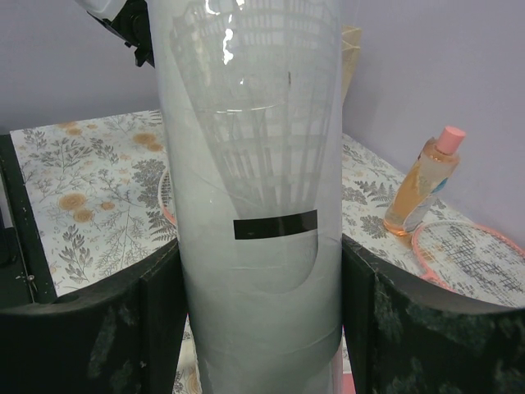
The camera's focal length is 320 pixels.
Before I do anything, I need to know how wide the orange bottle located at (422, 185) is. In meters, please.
0.054 meters.
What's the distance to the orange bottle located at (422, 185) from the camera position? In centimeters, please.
50.7 centimeters.
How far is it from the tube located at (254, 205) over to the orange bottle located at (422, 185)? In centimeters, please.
48.7 centimeters.
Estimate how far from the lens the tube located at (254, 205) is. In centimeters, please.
9.1 centimeters.
